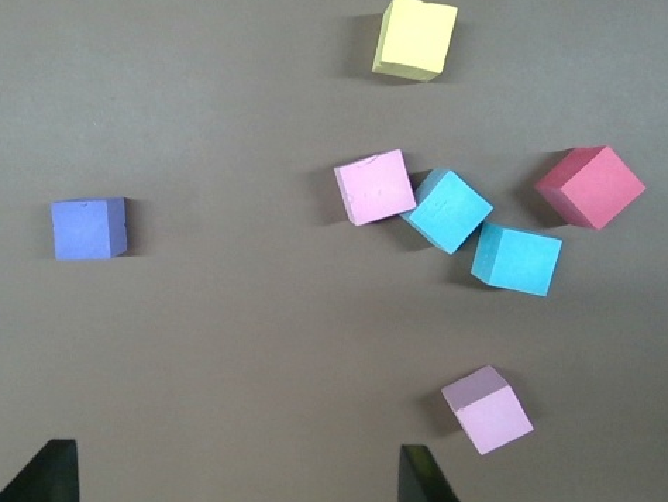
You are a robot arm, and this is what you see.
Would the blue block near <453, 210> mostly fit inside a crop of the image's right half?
yes
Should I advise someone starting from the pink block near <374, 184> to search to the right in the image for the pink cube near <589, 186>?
yes
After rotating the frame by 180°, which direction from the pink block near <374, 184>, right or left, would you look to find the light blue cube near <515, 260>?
left
